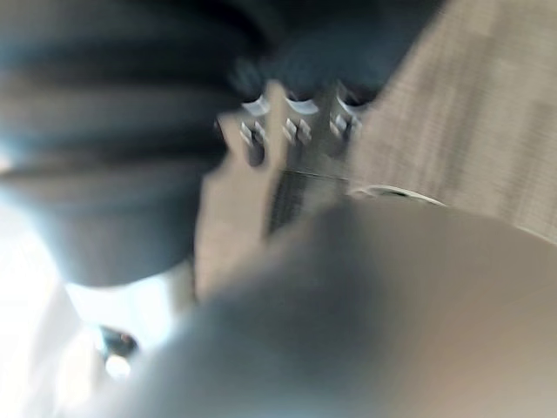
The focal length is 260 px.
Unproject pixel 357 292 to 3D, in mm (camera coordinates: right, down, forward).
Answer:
(34, 29, 103)

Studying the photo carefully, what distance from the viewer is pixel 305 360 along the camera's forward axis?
0.078 meters

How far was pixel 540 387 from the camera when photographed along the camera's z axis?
2.75 inches

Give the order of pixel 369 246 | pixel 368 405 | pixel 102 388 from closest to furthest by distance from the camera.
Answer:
pixel 368 405 → pixel 102 388 → pixel 369 246

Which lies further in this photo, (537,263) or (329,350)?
(537,263)

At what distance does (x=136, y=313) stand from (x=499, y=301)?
0.178 m

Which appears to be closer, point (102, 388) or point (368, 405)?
point (368, 405)

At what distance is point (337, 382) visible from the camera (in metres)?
0.071

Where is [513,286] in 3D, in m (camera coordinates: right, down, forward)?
(0.095, 0.027, 0.102)

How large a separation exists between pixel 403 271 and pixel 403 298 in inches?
0.63

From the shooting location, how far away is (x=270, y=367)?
76 mm

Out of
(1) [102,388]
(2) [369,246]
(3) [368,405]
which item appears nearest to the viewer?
(3) [368,405]

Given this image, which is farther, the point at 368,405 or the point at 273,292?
the point at 273,292

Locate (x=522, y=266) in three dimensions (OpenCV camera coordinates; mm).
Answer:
(107, 20, 111)

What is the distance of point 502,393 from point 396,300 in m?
0.037

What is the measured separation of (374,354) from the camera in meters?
0.078

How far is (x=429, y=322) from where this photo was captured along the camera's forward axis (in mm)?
90

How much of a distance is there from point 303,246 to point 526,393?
8.8cm

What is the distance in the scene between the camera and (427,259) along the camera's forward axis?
118mm

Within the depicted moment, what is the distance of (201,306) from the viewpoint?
0.345ft

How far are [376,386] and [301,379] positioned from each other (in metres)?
0.020

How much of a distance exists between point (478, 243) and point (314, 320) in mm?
96

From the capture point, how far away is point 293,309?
9.8 cm
